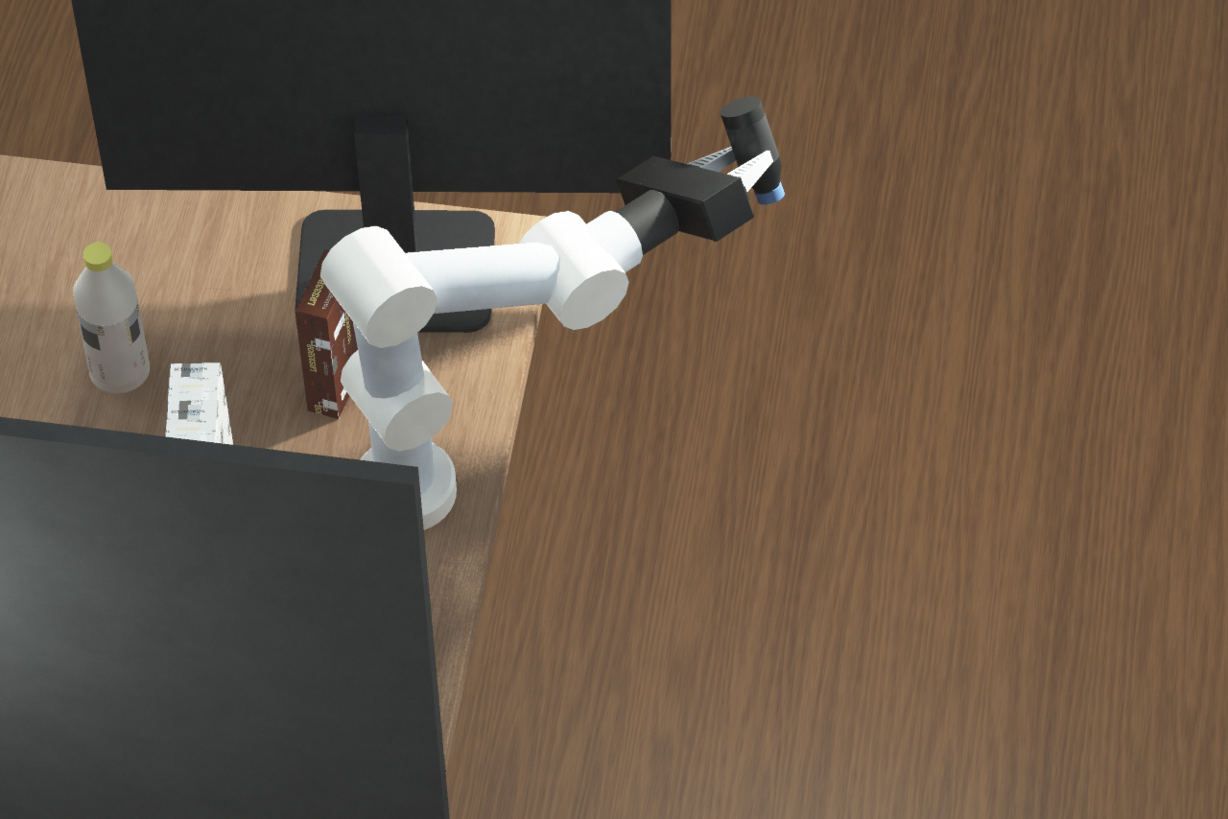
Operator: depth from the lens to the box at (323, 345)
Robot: 13.6 feet.
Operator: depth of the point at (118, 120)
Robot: 13.6 feet.
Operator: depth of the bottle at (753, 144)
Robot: 13.3 feet.
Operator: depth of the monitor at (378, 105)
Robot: 13.5 feet.
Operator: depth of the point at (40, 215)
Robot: 14.5 feet.
